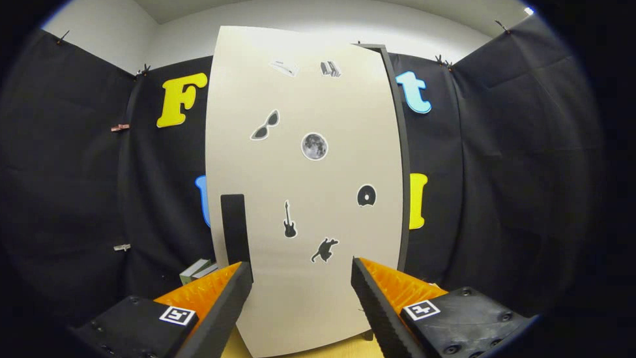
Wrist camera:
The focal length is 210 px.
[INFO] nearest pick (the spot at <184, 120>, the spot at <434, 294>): the spot at <434, 294>
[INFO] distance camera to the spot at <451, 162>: 31.4 in
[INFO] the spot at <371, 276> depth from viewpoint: 4.7 in
